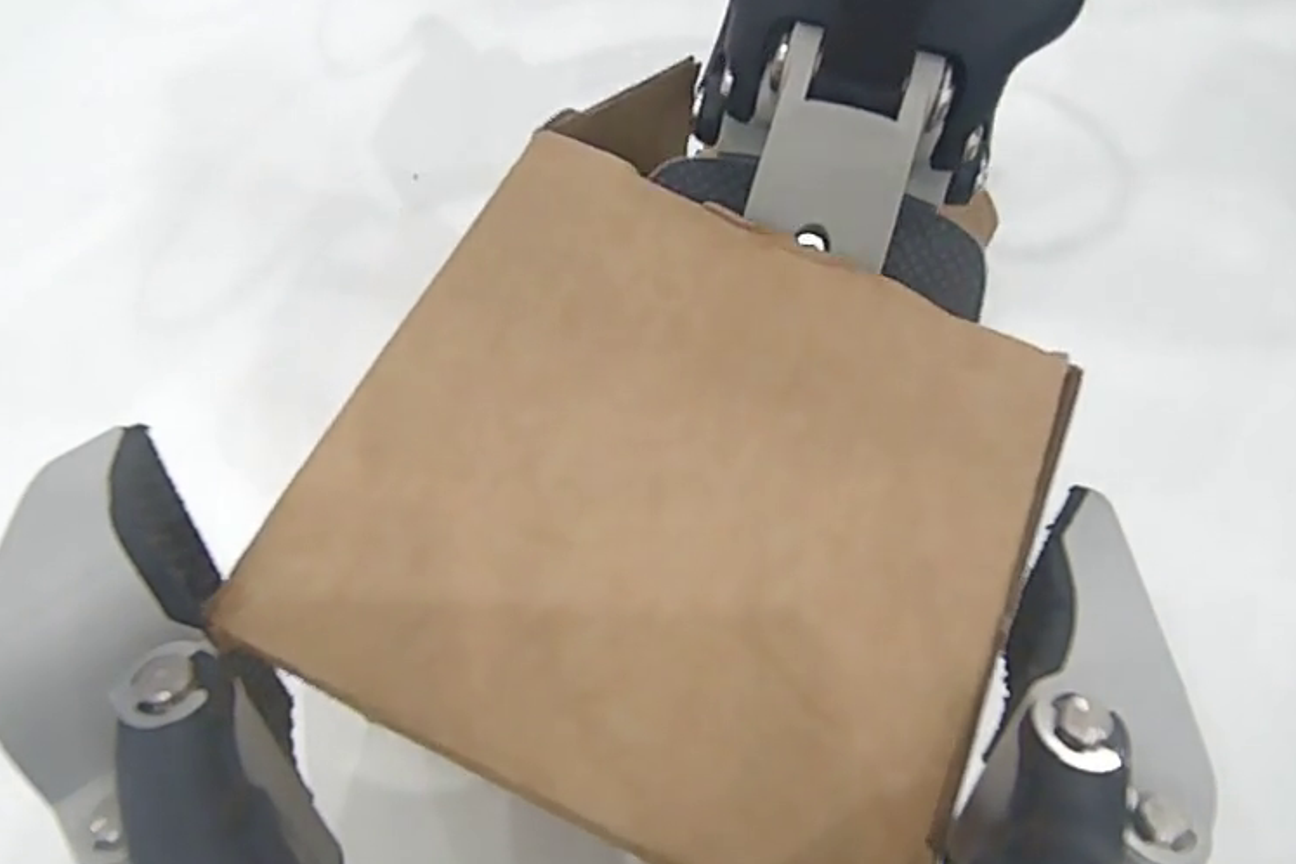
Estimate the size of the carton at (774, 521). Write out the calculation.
Real size ~ 8.0 cm
Endpoints: (402, 324), (1000, 641)
Size in pixels = sqrt((1000 - 402)**2 + (641 - 324)**2) = 677 px
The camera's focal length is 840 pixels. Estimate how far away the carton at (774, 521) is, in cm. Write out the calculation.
Depth = focal length * real size / size in pixels = 840 * 8.0 / 677 = 9.9 cm
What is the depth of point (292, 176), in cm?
21.2
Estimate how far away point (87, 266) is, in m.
0.197
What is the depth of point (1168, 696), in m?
0.088
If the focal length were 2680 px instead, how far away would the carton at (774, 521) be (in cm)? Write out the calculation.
Depth = focal length * real size / size in pixels = 2680 * 8.0 / 677 = 31.7 cm
